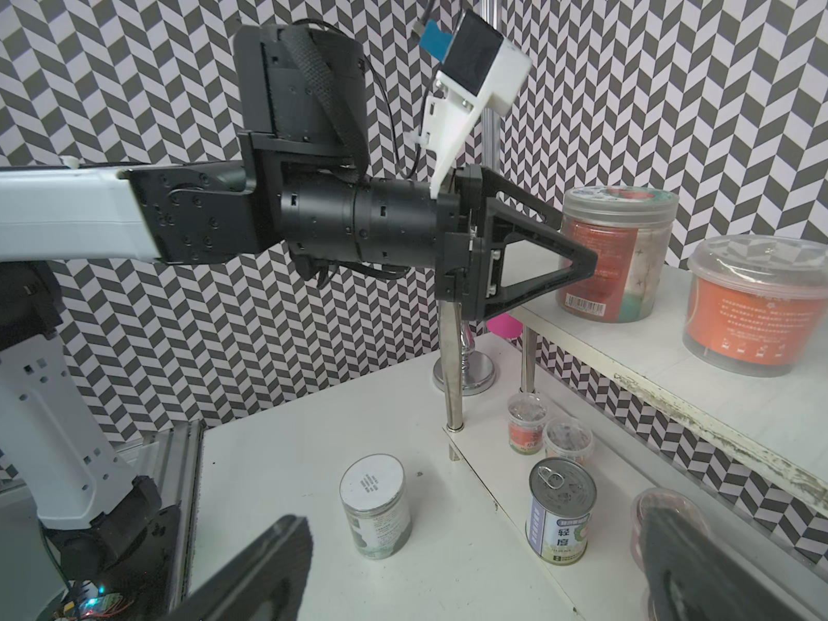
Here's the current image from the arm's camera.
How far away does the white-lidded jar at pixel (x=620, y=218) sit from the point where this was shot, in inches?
9.6 inches.
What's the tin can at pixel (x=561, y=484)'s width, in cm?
6.1 centimeters.
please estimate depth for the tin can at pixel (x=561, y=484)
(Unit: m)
0.394 meters.
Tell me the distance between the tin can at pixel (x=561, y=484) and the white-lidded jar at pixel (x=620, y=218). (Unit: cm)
28.2 centimeters.
